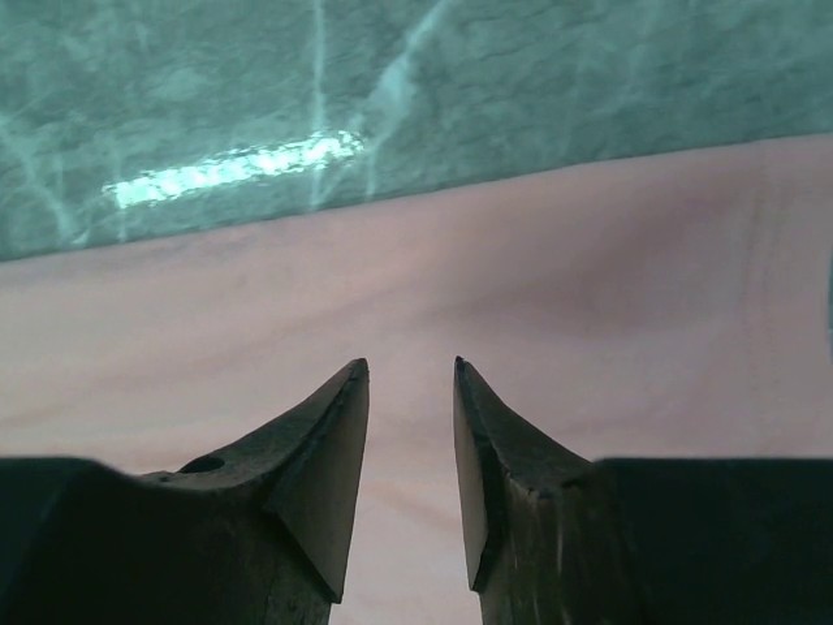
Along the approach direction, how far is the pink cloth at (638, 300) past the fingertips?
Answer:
Around 0.044 m forward.
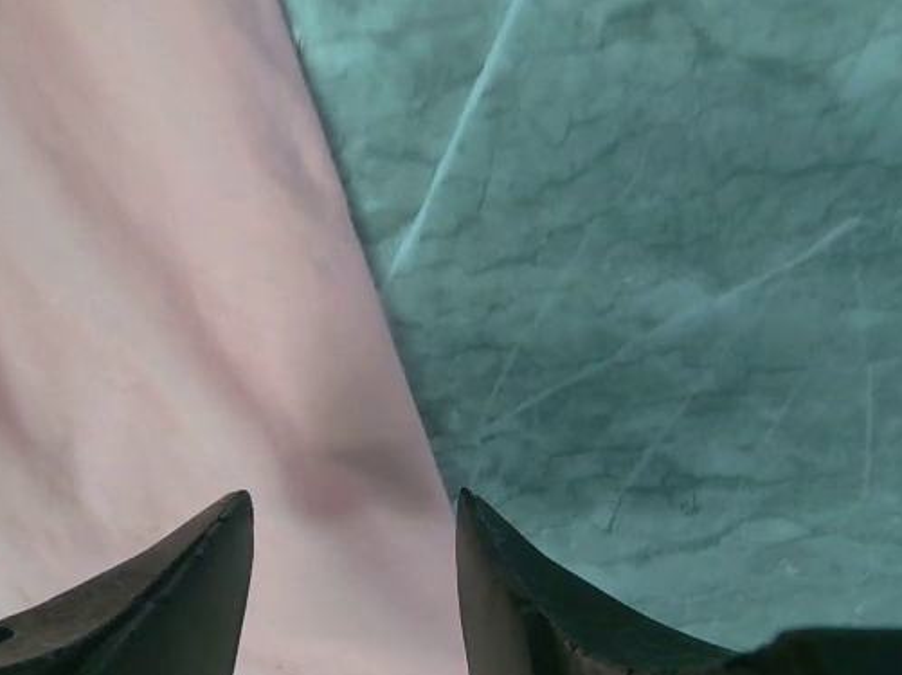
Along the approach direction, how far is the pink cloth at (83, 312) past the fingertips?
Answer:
Around 0.047 m forward.
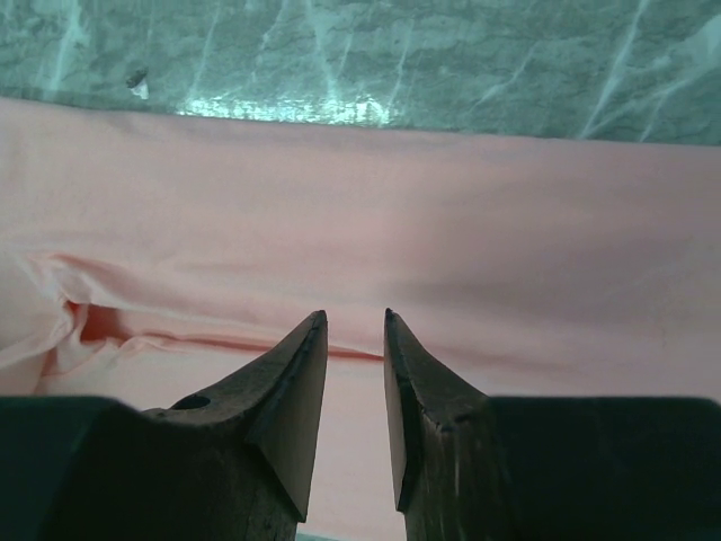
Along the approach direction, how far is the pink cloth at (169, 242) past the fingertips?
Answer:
Around 0.069 m forward.
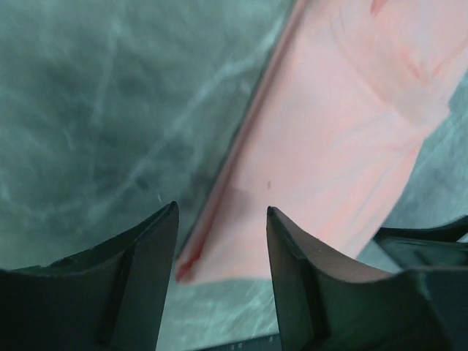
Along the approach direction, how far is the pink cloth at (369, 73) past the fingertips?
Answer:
Around 0.116 m forward.
